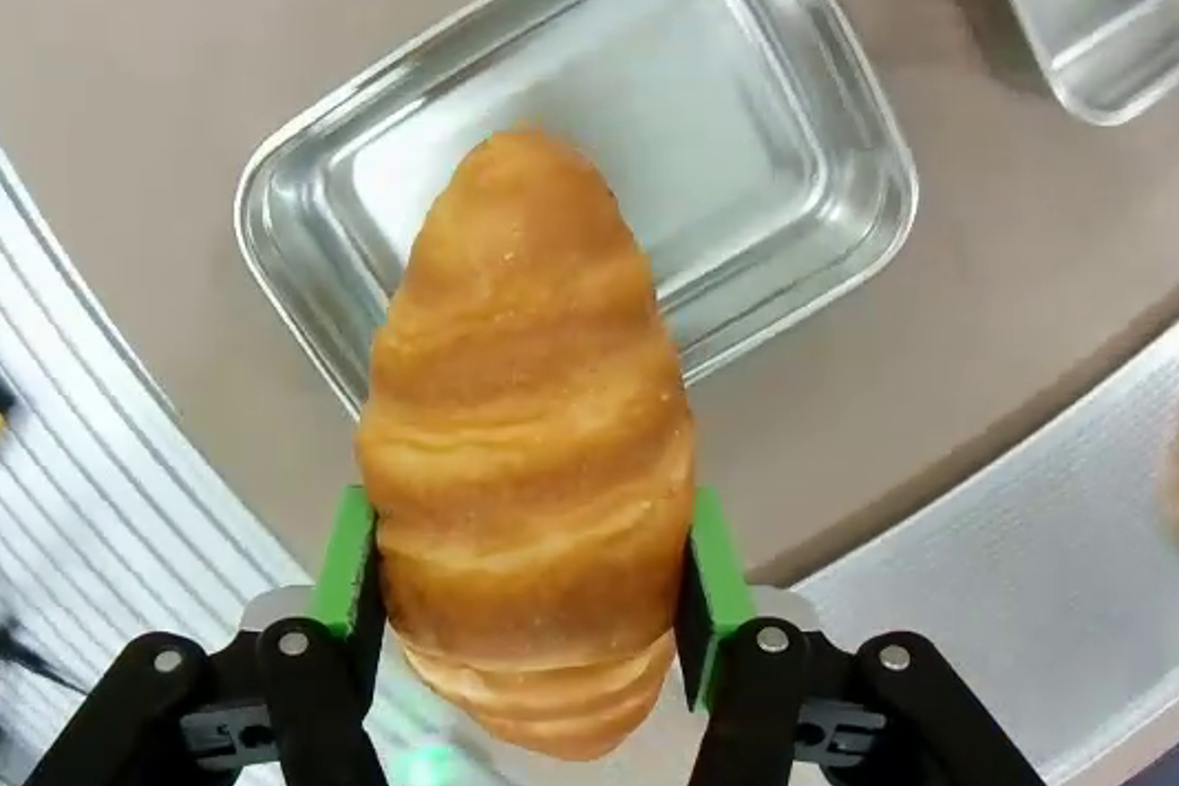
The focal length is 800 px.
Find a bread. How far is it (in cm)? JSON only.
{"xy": [524, 442], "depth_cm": 11.2}
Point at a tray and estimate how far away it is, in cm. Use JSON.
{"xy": [683, 45], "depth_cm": 25.5}
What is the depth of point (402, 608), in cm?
12.1
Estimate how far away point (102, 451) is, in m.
0.469
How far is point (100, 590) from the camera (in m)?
0.507
